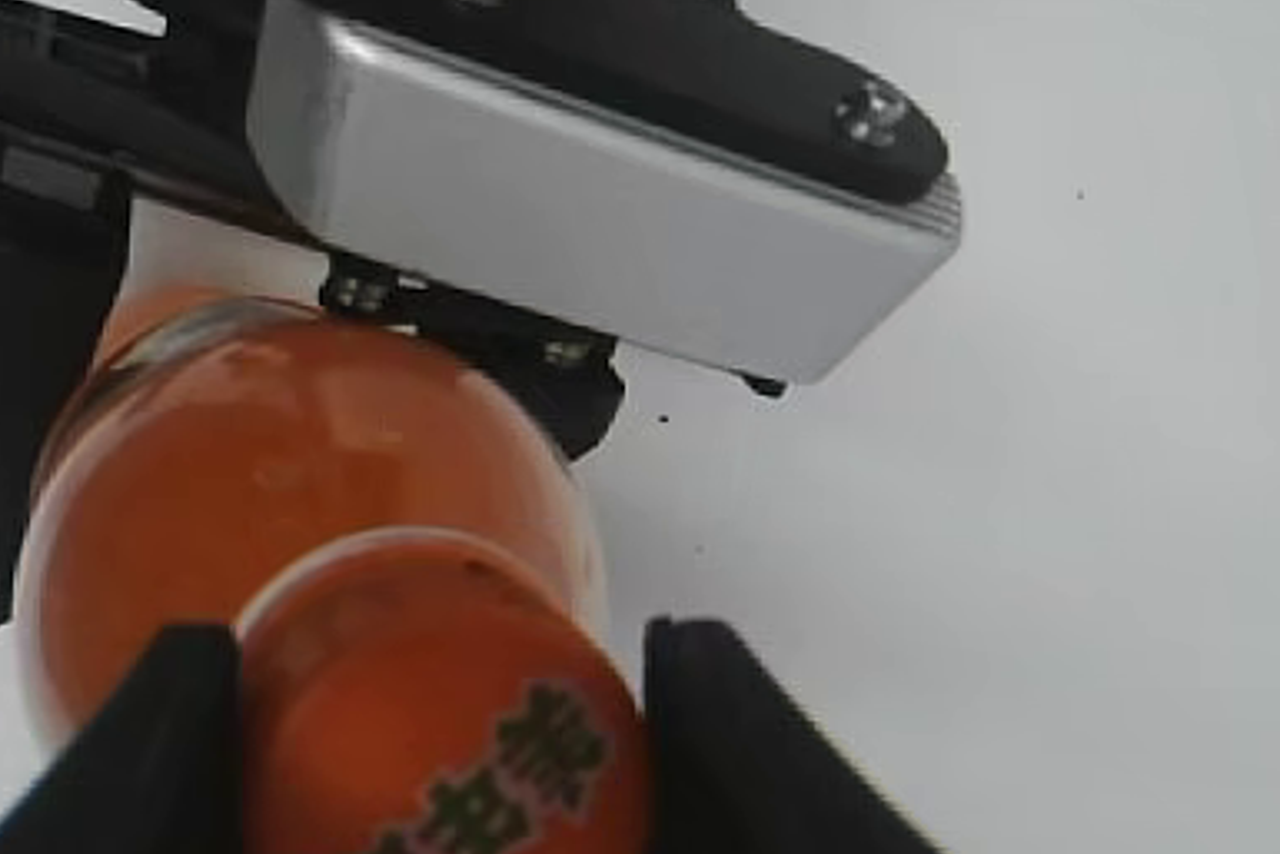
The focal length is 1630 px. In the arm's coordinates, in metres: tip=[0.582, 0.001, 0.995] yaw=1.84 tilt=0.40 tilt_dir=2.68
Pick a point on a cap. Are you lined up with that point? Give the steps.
Cap: pixel (447, 785)
Spot straight below the gripper: (447, 750)
Error right in the image: about -0.004 m
Error up in the image: about 0.002 m
Image right, in the arm's axes = (cos(yaw), sin(yaw)) = (cos(1.84), sin(1.84)) = (-0.266, 0.964)
Image up, in the arm's axes = (-sin(yaw), cos(yaw)) = (-0.964, -0.266)
Move = error right * image right + error up * image up = -0.004 * (-0.266, 0.964) + 0.002 * (-0.964, -0.266) = (-0.001, -0.004) m
Target = tip + move = (0.582, 0.001) + (-0.001, -0.004) = (0.581, -0.003) m
Length of the move = sqrt((-0.001)^2 + (-0.004)^2) = 0.004 m
Lined up (within 0.02 m)? 0.004 < 0.02, so yes
